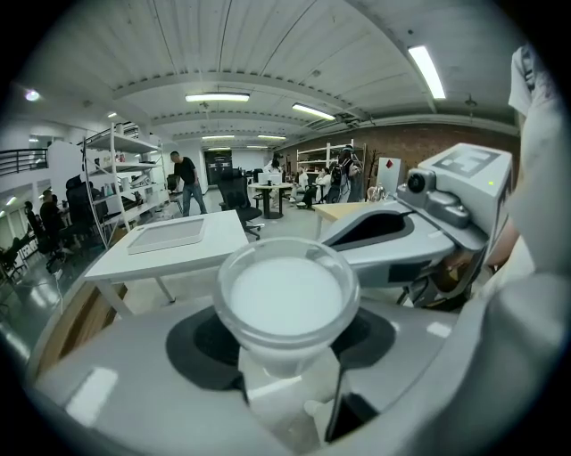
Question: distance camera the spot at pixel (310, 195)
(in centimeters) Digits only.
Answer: 322.9

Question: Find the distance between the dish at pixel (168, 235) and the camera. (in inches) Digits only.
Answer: 20.8

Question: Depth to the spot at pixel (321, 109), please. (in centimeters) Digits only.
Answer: 276.9

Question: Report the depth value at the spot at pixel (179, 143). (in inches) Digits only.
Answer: 175.1

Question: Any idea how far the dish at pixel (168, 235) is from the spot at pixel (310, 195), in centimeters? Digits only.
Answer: 306.7

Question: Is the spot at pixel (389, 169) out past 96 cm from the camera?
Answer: Yes.

